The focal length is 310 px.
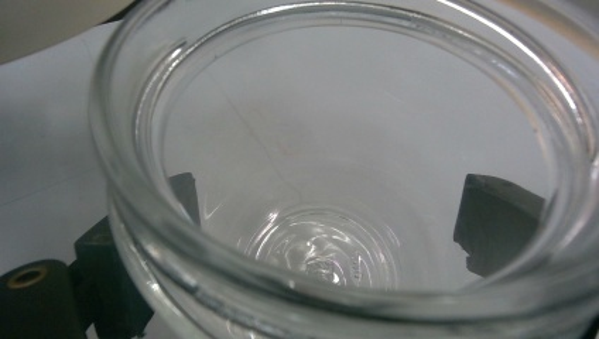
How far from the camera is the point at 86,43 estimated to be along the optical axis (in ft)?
1.17

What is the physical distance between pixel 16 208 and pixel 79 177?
43 millimetres

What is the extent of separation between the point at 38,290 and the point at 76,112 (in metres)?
0.29

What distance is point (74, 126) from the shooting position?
26.9cm

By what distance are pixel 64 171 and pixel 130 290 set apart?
0.23m

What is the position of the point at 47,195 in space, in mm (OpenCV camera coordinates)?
(-184, 19, 223)

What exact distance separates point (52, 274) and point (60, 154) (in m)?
0.25

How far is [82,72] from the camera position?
1.049 feet

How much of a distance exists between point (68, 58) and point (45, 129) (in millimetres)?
116

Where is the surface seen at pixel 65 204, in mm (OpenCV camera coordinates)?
(-167, 25, 218)

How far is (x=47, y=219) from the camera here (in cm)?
21.0

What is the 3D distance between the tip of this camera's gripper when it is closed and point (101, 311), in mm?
74

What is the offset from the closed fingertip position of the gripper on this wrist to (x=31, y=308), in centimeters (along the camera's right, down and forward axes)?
(-5.2, 1.6, -6.3)

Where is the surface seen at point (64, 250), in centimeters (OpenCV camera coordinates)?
(-15.0, 5.2, 19.5)

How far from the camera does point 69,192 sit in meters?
0.22

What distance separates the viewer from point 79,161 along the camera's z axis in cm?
24.3

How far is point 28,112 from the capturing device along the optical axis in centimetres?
28.1

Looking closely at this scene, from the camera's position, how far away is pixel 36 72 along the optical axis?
319mm

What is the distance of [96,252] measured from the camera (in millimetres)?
59

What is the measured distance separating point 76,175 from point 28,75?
171 millimetres
